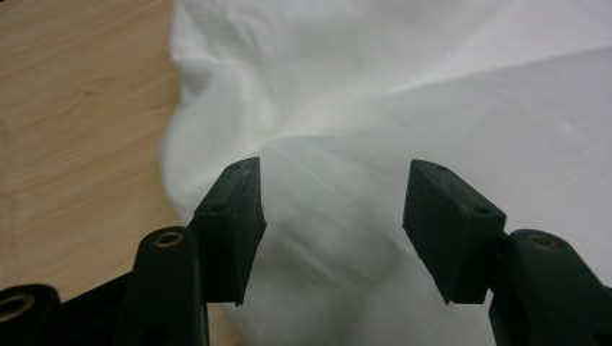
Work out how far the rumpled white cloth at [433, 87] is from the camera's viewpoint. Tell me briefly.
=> The rumpled white cloth at [433, 87] sits about 7.2 inches away.
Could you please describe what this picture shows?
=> A rumpled white cloth lies on a light wood-grain surface, seen between the two black fingers of a gripper.
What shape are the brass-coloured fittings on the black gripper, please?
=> They are round, like small rings.
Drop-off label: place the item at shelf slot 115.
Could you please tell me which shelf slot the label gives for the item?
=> Shelf slot 115.
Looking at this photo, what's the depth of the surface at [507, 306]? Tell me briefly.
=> Its depth is about 2.5 inches.
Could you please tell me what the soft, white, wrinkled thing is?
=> It appears to be a piece of white cloth.
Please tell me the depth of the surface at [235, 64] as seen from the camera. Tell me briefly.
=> Maybe 8.4 inches.
